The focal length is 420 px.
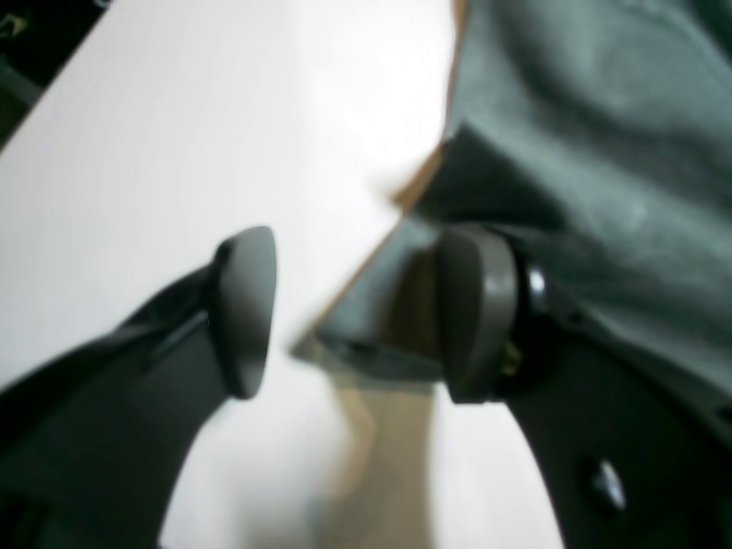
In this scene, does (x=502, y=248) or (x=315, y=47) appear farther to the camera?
(x=315, y=47)

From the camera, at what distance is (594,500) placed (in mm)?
68

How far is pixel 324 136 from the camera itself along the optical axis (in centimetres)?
13.5

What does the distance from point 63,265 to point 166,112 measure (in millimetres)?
60

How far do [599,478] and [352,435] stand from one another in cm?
7.7

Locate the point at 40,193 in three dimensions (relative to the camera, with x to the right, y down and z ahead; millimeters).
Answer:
(-104, -26, 131)

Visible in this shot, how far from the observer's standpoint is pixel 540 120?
0.130 metres

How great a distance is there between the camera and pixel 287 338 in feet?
0.437

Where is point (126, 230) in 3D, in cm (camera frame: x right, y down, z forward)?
(-7.7, -1.4, 13.3)

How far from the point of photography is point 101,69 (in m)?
0.131

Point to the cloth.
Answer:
[629,152]

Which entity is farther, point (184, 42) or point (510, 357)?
point (184, 42)

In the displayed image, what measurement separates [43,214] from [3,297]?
0.098 ft

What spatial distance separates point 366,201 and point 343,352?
4.9 centimetres

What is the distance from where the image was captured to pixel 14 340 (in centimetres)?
13.1

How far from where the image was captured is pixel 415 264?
0.419 ft

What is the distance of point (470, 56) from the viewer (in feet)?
0.432
